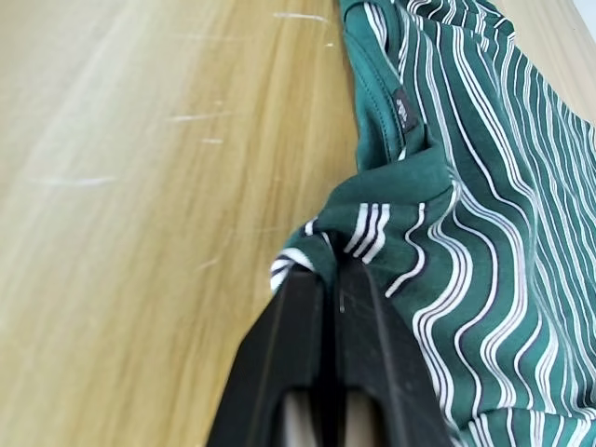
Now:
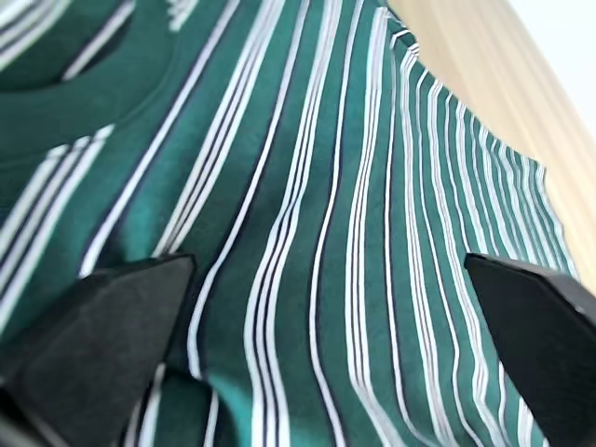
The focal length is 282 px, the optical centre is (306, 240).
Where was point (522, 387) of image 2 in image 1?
on the gripper
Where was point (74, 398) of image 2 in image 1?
on the gripper
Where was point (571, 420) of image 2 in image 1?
on the gripper
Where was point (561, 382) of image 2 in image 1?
on the gripper
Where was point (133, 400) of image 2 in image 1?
on the gripper
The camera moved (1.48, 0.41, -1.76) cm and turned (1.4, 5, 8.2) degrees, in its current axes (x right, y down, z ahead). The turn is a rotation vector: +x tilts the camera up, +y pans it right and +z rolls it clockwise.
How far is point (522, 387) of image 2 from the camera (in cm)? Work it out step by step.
In image 1: it moves with the camera, so can't triangulate
Depth by eye ~ 6.9 cm
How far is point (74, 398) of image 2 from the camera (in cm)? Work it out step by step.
In image 1: it moves with the camera, so can't triangulate
Depth by eye ~ 4.7 cm
